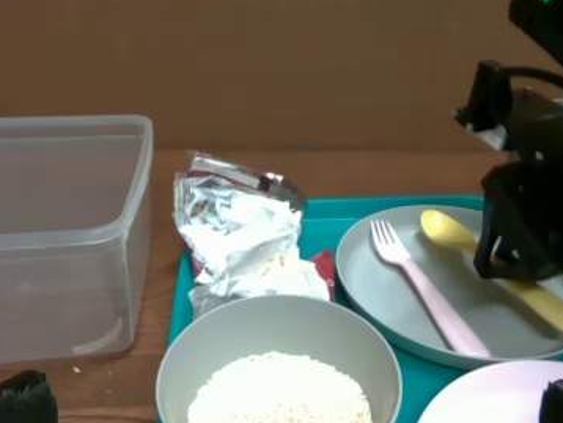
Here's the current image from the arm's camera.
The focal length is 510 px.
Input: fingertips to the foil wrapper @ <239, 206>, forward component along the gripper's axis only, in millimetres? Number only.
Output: 281
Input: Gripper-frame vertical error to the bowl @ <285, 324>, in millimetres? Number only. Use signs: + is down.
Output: 117
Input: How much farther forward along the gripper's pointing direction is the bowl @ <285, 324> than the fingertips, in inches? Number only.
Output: 6.8
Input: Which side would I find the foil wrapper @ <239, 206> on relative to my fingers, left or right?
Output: left
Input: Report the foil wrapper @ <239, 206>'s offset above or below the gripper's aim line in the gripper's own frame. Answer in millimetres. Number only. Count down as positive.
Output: 90
